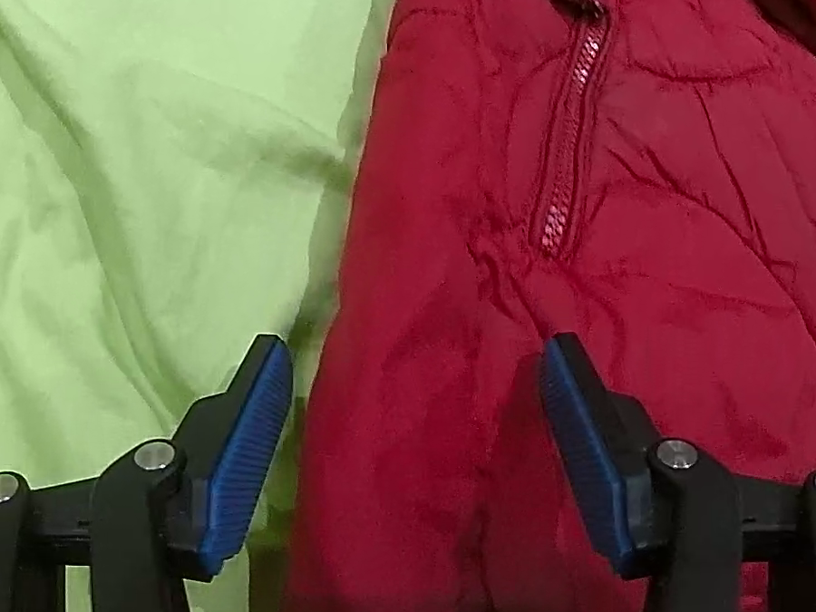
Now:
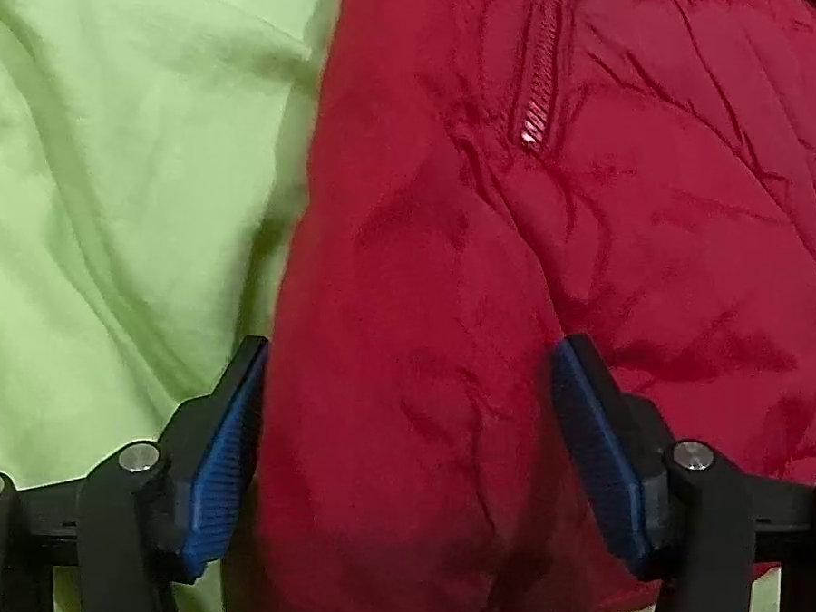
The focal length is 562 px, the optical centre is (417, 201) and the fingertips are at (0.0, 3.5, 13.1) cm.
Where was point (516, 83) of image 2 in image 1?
[538, 186]
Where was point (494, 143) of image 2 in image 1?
[515, 249]
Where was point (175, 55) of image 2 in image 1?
[214, 153]
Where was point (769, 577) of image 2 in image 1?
out of view
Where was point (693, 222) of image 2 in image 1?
[700, 318]
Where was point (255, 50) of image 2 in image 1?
[290, 149]
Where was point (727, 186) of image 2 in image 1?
[735, 278]
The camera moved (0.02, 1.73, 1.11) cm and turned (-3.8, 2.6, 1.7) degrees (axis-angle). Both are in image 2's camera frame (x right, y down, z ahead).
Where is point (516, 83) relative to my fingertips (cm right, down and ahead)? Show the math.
Match in image 1: (538, 186)
Lens distortion: small
Without the rotation = (538, 186) rotated by (3.8, -2.6, -1.7) degrees = (511, 146)
Disparity in y = 146 − 83 = 63 px
Pixels from centre = 146 − 201 = -55 px
Depth = (focal length × move down − pixels from centre × move ahead) ÷ disparity = (562 × 1.73 − (-55) × 1.11) ÷ 63 = (972.26 − (-61.05)) ÷ 63 = 1033.31 ÷ 63 = 16.4 cm
Right of the camera ≈ 3.0 cm
Down from the camera ≈ -3.5 cm
From the fingertips = (right, down, depth) − fingertips = (3.0, -3.5, 16.4) − (0.0, 3.5, 13.1) = (3.0, -7.0, 3.3) cm
Would the fingertips close on that exact spot? no
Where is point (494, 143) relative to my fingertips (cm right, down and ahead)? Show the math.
Match in image 1: (515, 249)
Lens distortion: small
Without the rotation = (515, 249) rotated by (3.8, -2.6, -1.7) degrees = (489, 209)
Disparity in y = 209 − 143 = 66 px
Pixels from centre = 209 − 201 = 8 px
Depth = (focal length × move down − pixels from centre × move ahead) ÷ disparity = (562 × 1.73 − 8 × 1.11) ÷ 66 = (972.26 − 8.88) ÷ 66 = 963.38 ÷ 66 = 14.6 cm
Right of the camera = (x − centre x) × depth ÷ focal length = (494 − 417) × 14.6 ÷ 562 = 2.0 cm
Down from the camera = (y − centre y) × depth ÷ focal length = (143 − 201) × 14.6 ÷ 562 = -1.5 cm
From the fingertips = (right, down, depth) − fingertips = (2.0, -1.5, 14.6) − (0.0, 3.5, 13.1) = (2.0, -5.0, 1.5) cm
Would the fingertips close on that exact spot? no
